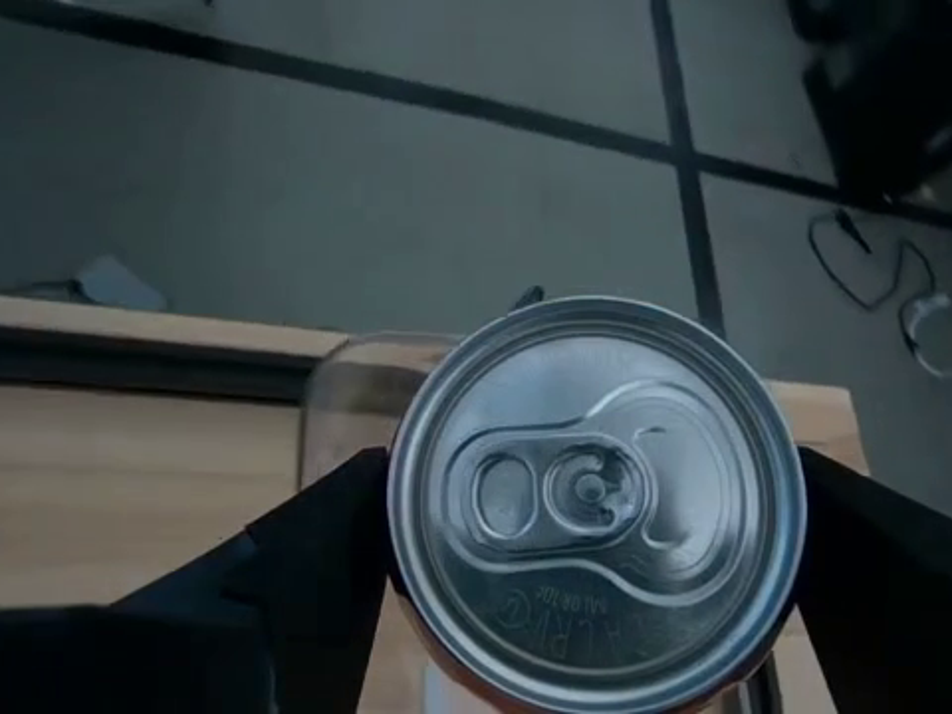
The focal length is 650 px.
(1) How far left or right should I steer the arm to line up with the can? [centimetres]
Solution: 0.1 centimetres right
